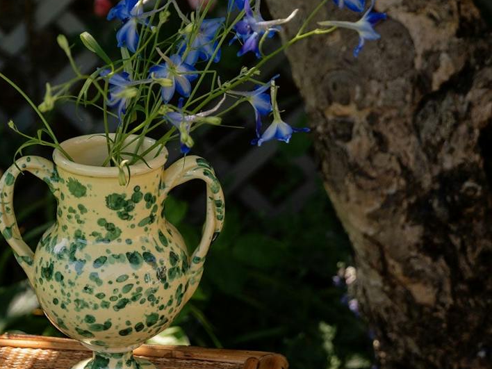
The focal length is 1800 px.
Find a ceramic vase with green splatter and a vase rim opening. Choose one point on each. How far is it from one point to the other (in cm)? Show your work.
Ceramic vase with green splatter: at (110, 263), depth ≈ 169.5 cm
Vase rim opening: at (96, 156), depth ≈ 174.7 cm
Difference across the image ≈ 10.1 cm
Depth difference = 174.7 - 169.5 = 5.2 cm
Straight-line distance = sqrt(difference across the image^2 + depth difference^2) = sqrt(10.1^2 + 5.2^2) = 11.4 cm
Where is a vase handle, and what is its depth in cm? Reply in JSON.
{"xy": [9, 212], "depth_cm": 177.6}
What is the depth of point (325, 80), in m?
2.04
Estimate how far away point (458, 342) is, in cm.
209.4
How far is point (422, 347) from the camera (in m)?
2.12
